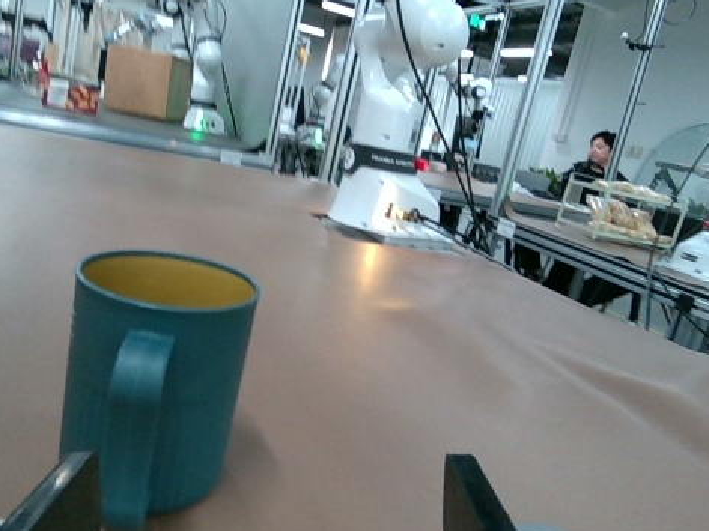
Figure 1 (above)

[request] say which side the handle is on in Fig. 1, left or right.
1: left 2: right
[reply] 1
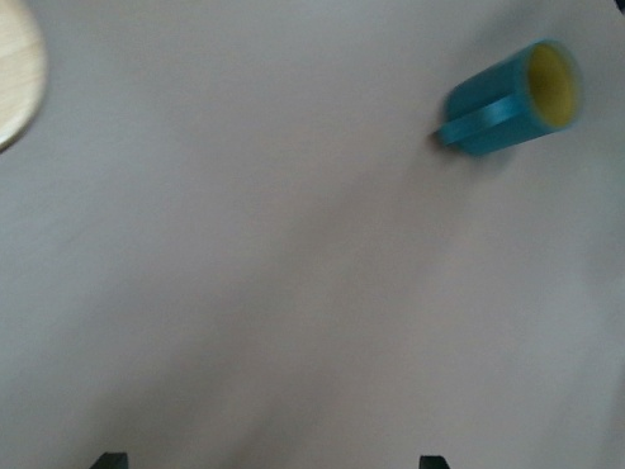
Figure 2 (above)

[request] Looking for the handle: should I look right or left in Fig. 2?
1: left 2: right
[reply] 2
